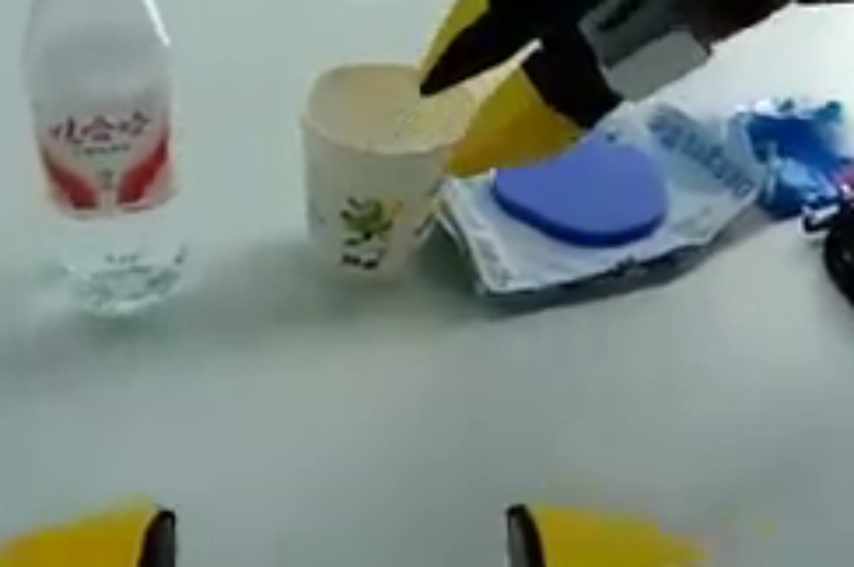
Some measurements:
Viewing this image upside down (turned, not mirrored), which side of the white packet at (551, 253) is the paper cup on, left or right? Right.
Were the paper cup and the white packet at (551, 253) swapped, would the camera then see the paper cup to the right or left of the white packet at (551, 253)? Right.
